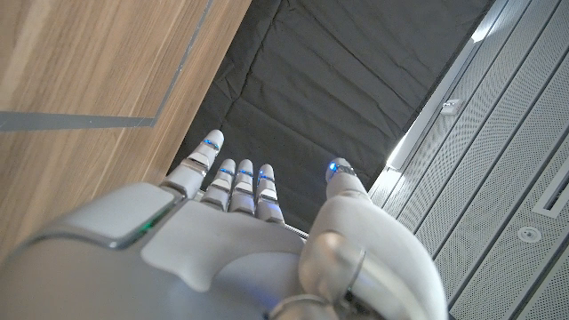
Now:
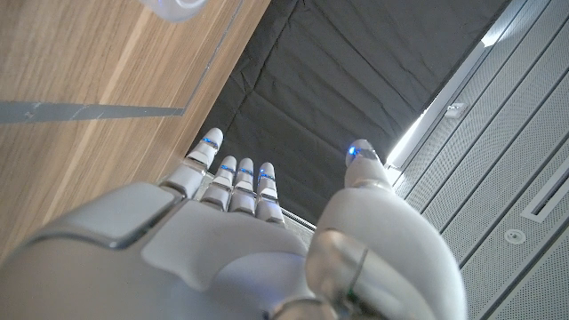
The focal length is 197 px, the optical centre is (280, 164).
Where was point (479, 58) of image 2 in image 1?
[471, 51]
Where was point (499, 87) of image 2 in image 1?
[493, 80]
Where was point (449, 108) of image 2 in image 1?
[444, 104]
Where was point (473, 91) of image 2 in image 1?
[467, 86]
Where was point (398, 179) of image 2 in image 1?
[399, 180]
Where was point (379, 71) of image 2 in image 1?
[372, 69]
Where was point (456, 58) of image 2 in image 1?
[451, 51]
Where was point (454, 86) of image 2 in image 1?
[448, 83]
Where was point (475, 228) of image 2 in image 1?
[485, 227]
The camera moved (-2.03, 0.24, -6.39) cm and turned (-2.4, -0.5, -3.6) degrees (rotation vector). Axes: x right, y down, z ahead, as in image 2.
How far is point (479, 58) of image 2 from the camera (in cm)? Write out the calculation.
Match in image 1: (471, 51)
Lens distortion: small, but non-square pixels can throw off triangulation
Depth: about 177.1 cm
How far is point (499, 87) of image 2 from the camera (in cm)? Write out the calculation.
Match in image 1: (493, 80)
Lens distortion: small, but non-square pixels can throw off triangulation
Depth: about 148.8 cm
